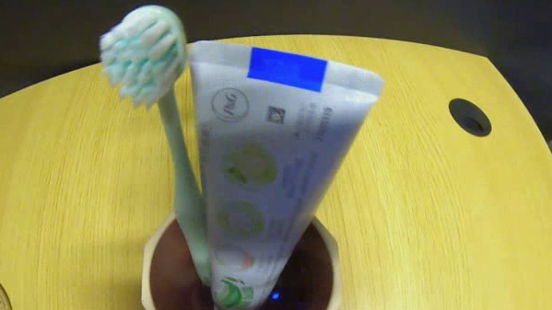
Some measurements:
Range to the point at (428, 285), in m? 0.187 m
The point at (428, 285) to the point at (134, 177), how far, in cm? 25.9 cm
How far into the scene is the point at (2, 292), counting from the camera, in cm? 15.4 cm
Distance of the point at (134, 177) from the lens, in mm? 225 mm
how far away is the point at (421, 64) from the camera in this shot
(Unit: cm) 32.4 cm
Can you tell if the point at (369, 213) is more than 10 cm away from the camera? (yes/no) yes
